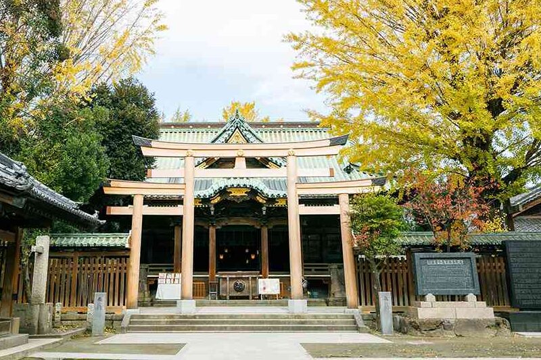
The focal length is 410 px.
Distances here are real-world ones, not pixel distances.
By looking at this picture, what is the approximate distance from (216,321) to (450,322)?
22.6 feet

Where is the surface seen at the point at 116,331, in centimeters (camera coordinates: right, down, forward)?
(-468, 460, 1238)

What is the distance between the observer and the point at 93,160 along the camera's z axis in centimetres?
1511

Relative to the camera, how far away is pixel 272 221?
770 inches

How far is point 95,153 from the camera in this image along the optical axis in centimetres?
1561

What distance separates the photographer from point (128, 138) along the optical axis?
61.6 feet

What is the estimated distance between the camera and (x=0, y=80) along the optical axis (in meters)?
15.4

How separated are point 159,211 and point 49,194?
563cm

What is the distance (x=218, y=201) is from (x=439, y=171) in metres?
9.36

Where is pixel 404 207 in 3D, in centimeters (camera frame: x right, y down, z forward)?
(434, 87, 1316)

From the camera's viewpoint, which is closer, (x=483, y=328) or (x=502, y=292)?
(x=483, y=328)

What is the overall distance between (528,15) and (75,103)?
16.1m

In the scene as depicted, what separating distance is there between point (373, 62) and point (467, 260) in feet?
23.3

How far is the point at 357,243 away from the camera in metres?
13.2

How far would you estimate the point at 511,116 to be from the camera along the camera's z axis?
1245cm

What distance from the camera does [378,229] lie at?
510 inches

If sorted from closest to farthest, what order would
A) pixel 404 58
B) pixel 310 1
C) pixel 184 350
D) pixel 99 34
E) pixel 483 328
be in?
pixel 184 350, pixel 483 328, pixel 404 58, pixel 310 1, pixel 99 34

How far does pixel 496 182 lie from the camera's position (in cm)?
1311

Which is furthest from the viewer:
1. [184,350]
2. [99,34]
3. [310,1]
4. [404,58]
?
[99,34]

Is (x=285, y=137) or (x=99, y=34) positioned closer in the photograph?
(x=99, y=34)

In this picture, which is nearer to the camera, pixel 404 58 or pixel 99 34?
pixel 404 58

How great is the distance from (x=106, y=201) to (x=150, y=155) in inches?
215

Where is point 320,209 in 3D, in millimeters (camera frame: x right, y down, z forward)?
(1893, 1118, 15305)
